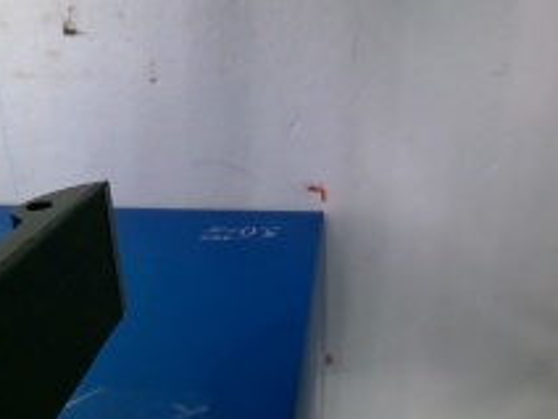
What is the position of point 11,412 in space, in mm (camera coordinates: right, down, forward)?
(-32, 24, 73)

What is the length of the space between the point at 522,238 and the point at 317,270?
4.51 inches

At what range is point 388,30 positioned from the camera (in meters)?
0.249

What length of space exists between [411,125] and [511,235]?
76mm

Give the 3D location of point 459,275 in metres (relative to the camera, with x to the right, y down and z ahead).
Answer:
(0.092, 0.034, 0.284)

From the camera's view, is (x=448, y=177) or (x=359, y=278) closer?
(x=448, y=177)

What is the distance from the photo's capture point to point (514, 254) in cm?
27.7

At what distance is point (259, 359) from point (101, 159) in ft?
0.515

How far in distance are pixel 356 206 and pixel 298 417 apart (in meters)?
0.140

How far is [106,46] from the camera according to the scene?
26.8 centimetres

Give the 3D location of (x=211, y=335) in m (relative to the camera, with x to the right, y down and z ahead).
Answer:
(-0.020, 0.039, 0.184)

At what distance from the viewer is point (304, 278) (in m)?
0.219

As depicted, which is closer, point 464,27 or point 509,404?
point 464,27

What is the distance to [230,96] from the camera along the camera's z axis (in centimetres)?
26.9

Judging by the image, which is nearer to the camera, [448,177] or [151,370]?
[151,370]

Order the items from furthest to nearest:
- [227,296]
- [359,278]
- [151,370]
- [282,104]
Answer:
[359,278]
[282,104]
[227,296]
[151,370]

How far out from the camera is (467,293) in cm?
28.7

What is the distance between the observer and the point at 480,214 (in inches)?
10.72

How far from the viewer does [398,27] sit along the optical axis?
0.248 m

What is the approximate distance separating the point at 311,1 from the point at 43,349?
0.207 meters

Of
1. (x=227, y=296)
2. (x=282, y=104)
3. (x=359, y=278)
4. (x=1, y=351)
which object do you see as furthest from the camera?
(x=359, y=278)

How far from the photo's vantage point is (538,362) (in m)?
0.296

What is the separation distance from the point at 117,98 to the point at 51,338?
0.692 feet
